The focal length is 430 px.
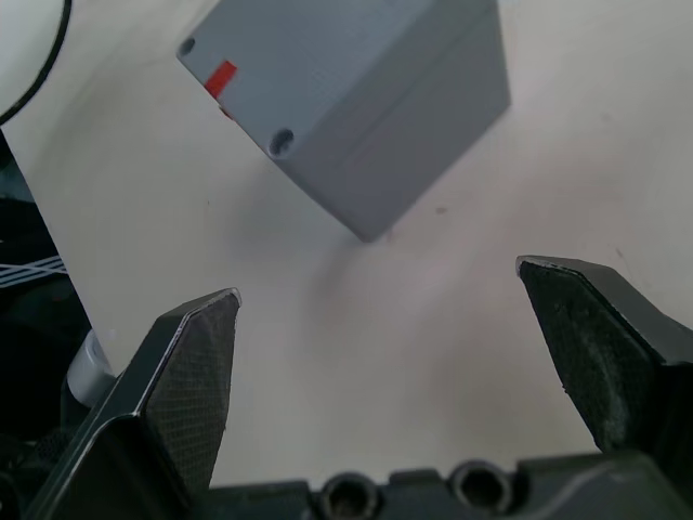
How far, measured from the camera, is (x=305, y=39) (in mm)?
109

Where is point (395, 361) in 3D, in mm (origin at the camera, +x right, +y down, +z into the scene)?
(15, 31, 128)

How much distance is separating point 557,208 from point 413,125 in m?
0.051

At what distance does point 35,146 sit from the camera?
26.5cm

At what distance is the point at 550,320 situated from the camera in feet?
0.291

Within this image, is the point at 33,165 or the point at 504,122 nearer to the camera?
the point at 504,122

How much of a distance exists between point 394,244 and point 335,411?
0.057 metres

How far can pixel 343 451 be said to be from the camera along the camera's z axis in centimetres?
12.4

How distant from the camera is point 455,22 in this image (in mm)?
107

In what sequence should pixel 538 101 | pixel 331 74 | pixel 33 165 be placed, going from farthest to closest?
pixel 33 165
pixel 538 101
pixel 331 74

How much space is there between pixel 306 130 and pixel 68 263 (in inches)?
6.85

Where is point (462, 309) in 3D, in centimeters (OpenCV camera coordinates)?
(3.5, 1.5, 12.5)

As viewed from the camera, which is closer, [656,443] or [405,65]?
[656,443]

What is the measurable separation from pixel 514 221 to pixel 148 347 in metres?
0.108

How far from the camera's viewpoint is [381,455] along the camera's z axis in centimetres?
11.9

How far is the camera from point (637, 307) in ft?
0.224

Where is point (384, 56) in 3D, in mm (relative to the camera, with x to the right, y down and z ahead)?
(10, -49, 101)

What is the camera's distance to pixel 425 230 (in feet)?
0.464

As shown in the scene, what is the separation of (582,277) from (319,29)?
0.284ft

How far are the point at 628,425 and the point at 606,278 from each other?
0.083ft

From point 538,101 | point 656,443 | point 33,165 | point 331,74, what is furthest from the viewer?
point 33,165

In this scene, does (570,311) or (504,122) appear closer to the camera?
(570,311)

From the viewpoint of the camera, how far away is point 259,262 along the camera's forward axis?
162 mm
